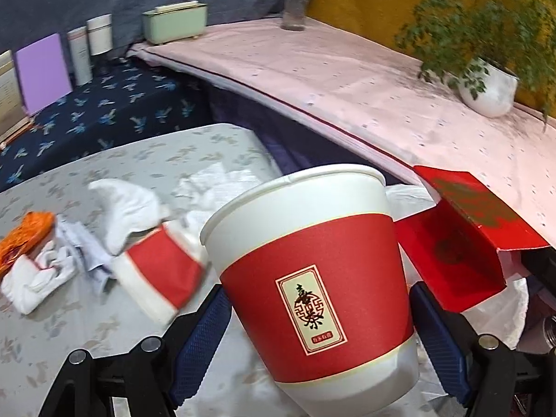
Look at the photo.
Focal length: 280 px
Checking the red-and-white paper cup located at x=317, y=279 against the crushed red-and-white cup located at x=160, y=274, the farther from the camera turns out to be the crushed red-and-white cup.
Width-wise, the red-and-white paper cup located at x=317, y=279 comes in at 0.6 in.
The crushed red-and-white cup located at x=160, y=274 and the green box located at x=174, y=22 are 30.9 in apart.
